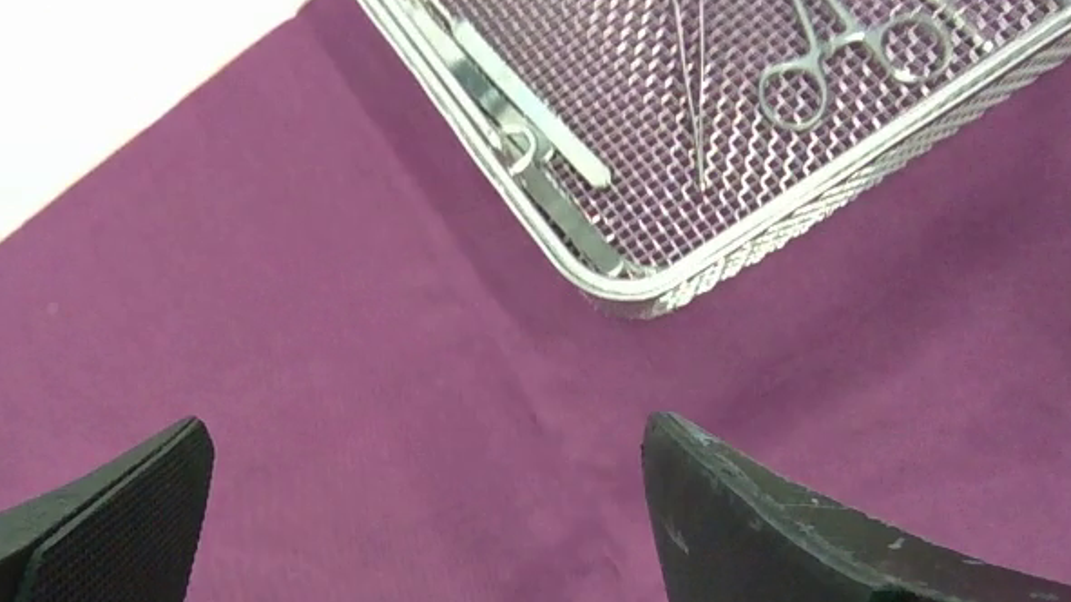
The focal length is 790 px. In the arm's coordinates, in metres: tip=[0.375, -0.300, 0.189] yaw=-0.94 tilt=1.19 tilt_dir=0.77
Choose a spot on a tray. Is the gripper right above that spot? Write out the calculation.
Tray: at (586, 15)
Going straight down, the gripper lands at: (562, 505)
Offset right in the picture: about 0.022 m
Offset up in the picture: about 0.205 m
Picture right, in the arm's axes = (cos(yaw), sin(yaw)) = (cos(-0.94), sin(-0.94)) = (0.590, -0.808)
Picture up, in the arm's axes = (-sin(yaw), cos(yaw)) = (0.808, 0.590)
Move = offset right * picture right + offset up * picture up = 0.022 * (0.590, -0.808) + 0.205 * (0.808, 0.590) = (0.179, 0.103) m
New position = tip + move = (0.375, -0.300) + (0.179, 0.103) = (0.554, -0.197) m
Length of the move = sqrt(0.179^2 + 0.103^2) = 0.207 m
Lined up (within 0.02 m)? 0.207 >= 0.02, so no
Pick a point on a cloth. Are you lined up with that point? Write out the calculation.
Cloth: at (281, 278)
Going straight down, the gripper lands at: (562, 505)
Offset right in the picture: about -0.121 m
Offset up in the picture: about 0.103 m
Picture right, in the arm's axes = (cos(yaw), sin(yaw)) = (cos(-0.94), sin(-0.94)) = (0.590, -0.808)
Picture up, in the arm's axes = (-sin(yaw), cos(yaw)) = (0.808, 0.590)
Move = offset right * picture right + offset up * picture up = -0.121 * (0.590, -0.808) + 0.103 * (0.808, 0.590) = (0.012, 0.159) m
New position = tip + move = (0.375, -0.300) + (0.012, 0.159) = (0.387, -0.141) m
Length of the move = sqrt(0.012^2 + 0.159^2) = 0.159 m
Lined up (within 0.02 m)? 0.159 >= 0.02, so no
